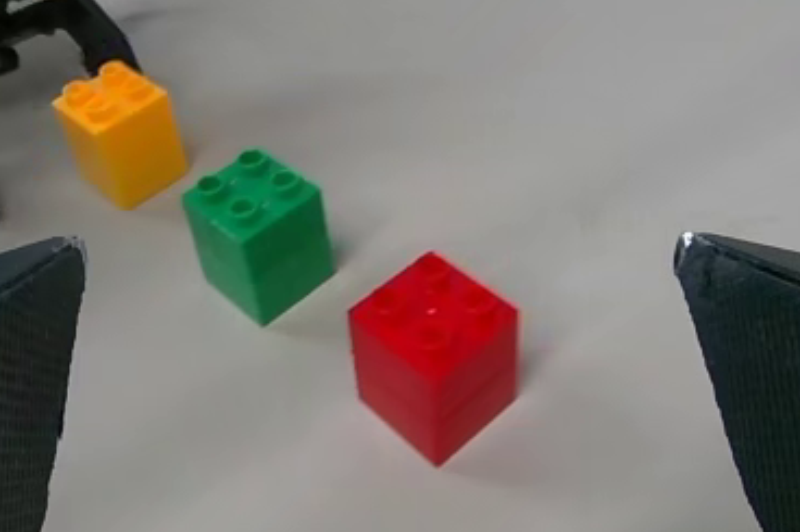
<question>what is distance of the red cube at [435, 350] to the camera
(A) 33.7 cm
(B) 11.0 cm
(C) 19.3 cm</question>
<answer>C</answer>
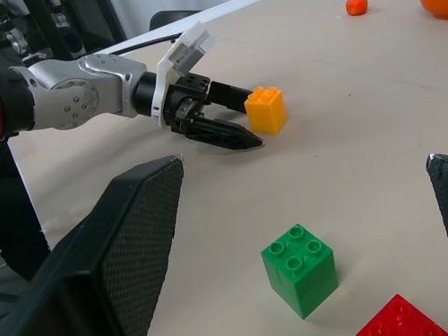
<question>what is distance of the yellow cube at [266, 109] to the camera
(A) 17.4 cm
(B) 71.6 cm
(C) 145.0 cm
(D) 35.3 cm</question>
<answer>D</answer>
